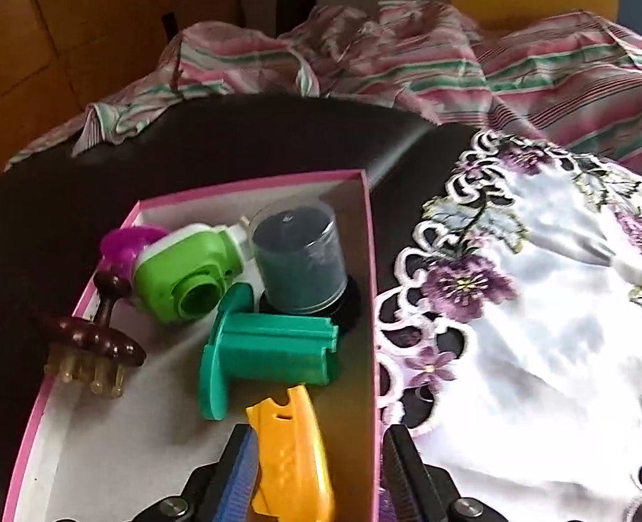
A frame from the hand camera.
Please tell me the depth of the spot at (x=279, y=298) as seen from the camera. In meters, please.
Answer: 0.195 m
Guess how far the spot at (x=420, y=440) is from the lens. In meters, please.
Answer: 0.164 m
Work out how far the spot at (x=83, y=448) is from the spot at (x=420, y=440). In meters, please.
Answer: 0.195 m
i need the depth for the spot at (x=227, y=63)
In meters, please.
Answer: 0.647 m
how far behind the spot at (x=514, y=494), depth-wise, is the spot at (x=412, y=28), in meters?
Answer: 0.515 m
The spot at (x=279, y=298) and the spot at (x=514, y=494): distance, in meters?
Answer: 0.154 m
